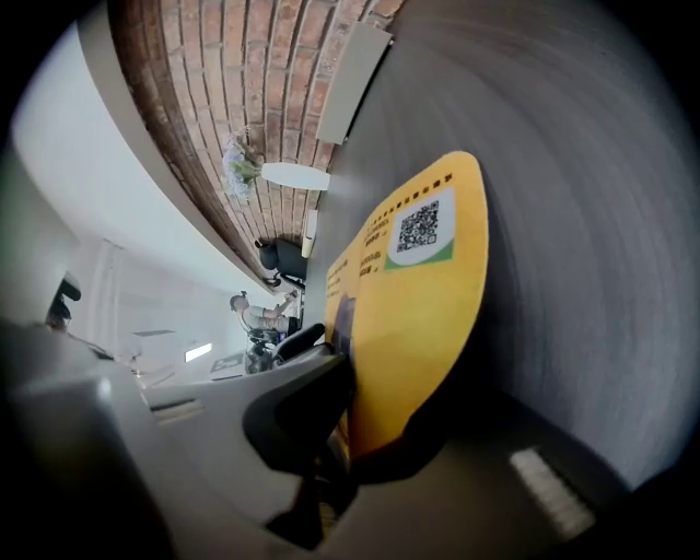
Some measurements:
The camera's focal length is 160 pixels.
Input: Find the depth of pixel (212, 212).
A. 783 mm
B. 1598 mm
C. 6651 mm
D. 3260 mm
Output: A
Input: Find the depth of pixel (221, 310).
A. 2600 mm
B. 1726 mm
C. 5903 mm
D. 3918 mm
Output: D
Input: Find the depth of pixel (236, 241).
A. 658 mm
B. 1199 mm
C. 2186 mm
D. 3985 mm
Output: B
